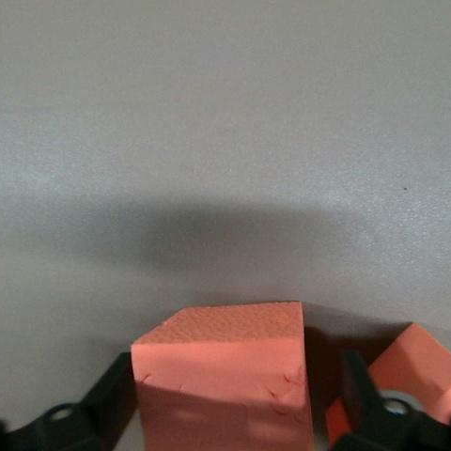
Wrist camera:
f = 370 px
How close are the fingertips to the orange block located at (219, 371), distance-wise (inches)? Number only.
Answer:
1.8
